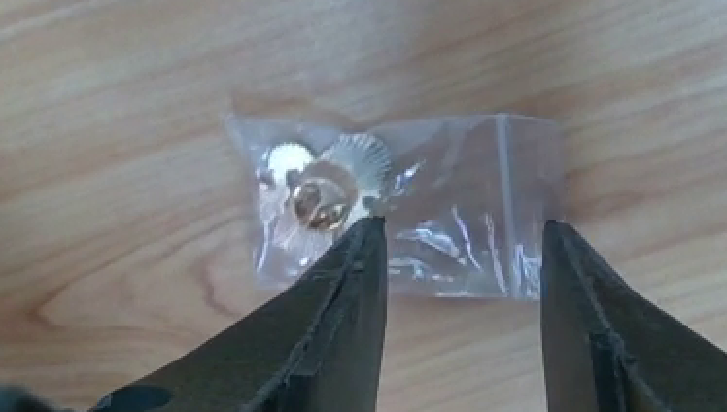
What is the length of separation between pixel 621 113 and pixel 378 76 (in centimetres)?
4.3

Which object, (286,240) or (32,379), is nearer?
(286,240)

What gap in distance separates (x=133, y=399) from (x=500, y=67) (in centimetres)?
8.9

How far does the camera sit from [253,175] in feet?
0.536

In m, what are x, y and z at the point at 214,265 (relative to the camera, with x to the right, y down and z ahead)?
(-0.029, 0.012, 0.176)

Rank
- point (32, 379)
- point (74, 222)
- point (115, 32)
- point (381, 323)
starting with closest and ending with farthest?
point (381, 323) → point (115, 32) → point (74, 222) → point (32, 379)

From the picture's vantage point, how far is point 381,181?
0.158 meters

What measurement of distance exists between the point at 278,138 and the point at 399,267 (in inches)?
1.34

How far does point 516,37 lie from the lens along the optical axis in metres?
0.139

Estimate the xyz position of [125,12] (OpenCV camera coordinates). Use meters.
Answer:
(-0.042, -0.035, 0.153)

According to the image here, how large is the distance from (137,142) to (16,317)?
0.180 feet

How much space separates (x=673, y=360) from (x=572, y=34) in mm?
69

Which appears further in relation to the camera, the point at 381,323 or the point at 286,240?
the point at 286,240

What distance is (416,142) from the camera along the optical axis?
0.152m

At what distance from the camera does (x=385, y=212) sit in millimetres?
161

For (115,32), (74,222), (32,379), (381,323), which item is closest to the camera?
(381,323)

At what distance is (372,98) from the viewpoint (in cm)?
15.1

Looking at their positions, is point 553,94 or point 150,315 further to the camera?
point 150,315

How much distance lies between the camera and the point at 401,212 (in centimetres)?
16.0

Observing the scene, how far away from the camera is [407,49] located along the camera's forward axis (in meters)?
0.145

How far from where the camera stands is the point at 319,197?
0.532ft

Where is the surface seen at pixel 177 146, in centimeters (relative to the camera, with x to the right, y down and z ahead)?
(-3.4, -1.2, 16.4)

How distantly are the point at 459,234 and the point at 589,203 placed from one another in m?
0.025
